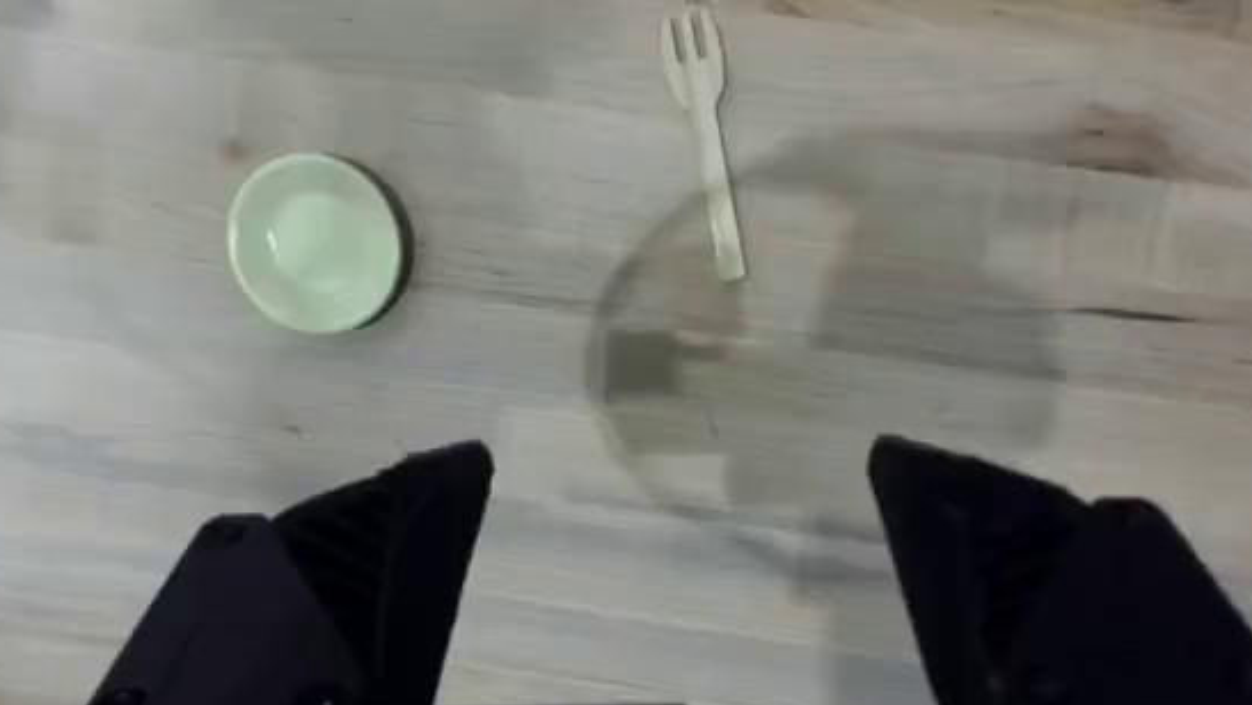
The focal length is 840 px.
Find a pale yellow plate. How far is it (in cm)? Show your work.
Position in the image: (314, 243)
Edges: (315, 154), (315, 333)
Size in the image = 333 − 154 = 179 px
Real size ≈ 7.9 cm
Depth = focal length × real size ÷ size in the image = 840 × 7.9 ÷ 179 = 37.1 cm
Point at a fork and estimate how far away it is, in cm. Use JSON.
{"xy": [692, 33], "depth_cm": 35.3}
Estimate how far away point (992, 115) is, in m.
0.353
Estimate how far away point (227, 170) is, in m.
0.382
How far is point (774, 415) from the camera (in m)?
0.387
